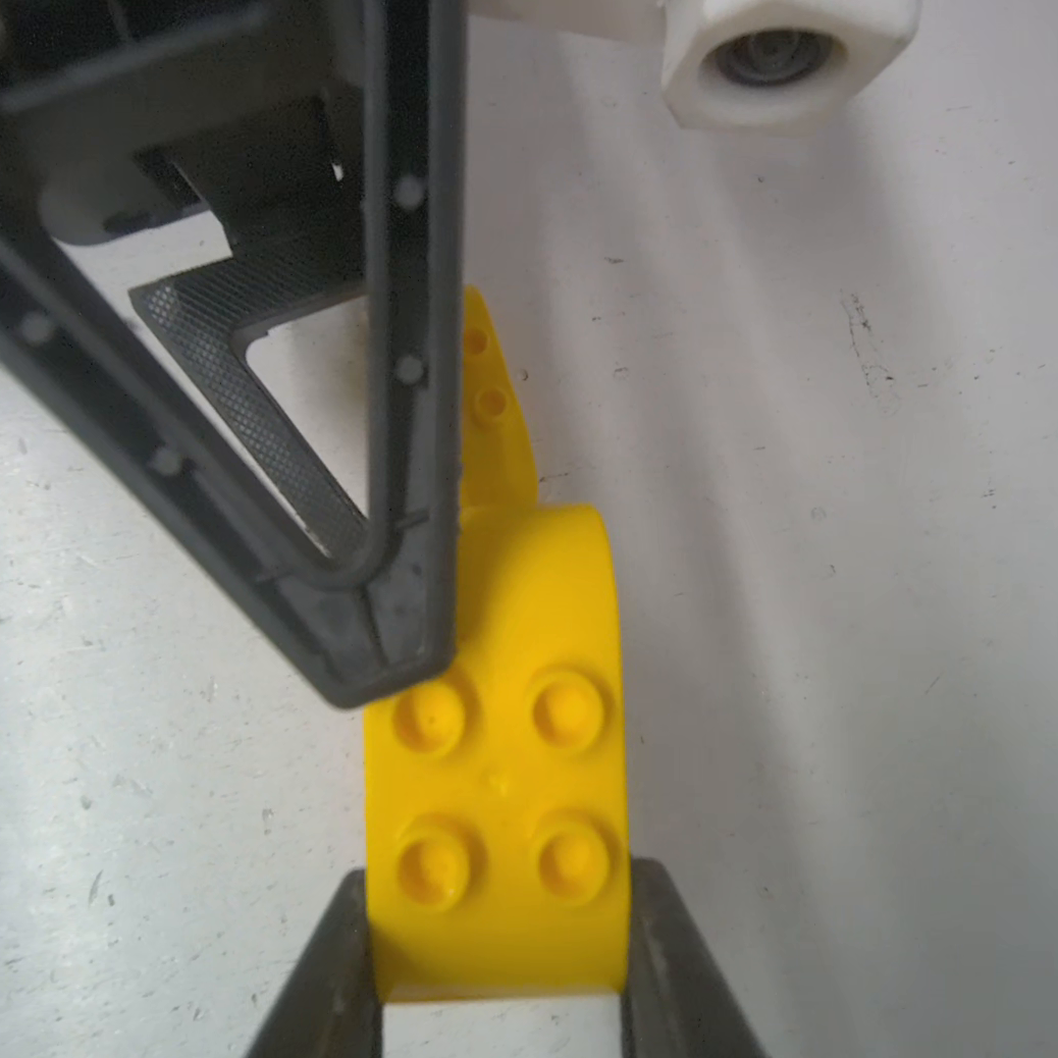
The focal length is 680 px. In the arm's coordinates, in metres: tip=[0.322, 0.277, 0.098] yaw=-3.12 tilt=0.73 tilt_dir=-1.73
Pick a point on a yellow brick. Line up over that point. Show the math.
Yellow brick: at (495, 822)
Spot straight below the gripper: (476, 895)
Gap right in the image ~ -0.001 m
Gap up in the image ~ 0.011 m
Image right, in the arm's axes = (cos(yaw), sin(yaw)) = (cos(-3.12), sin(-3.12)) = (-1.000, -0.022)
Image up, in the arm's axes = (-sin(yaw), cos(yaw)) = (0.022, -1.000)
Move = gap right * image right + gap up * image up = -0.001 * (-1.000, -0.022) + 0.011 * (0.022, -1.000) = (0.001, -0.011) m
Target = tip + move = (0.322, 0.277) + (0.001, -0.011) = (0.323, 0.266) m
Distance to move = sqrt(0.001**2 + (-0.011)**2) = 0.011 m
Lined up before moving (within 0.02 m)? 0.011 < 0.02, so yes
